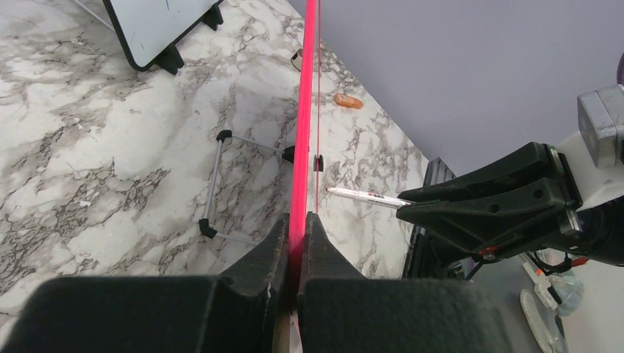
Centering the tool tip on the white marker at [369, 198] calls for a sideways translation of 2 inches to the right.
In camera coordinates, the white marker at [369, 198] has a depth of 12 inches.
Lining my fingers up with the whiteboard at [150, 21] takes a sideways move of 7 inches to the left.
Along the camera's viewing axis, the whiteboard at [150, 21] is 15 inches out.
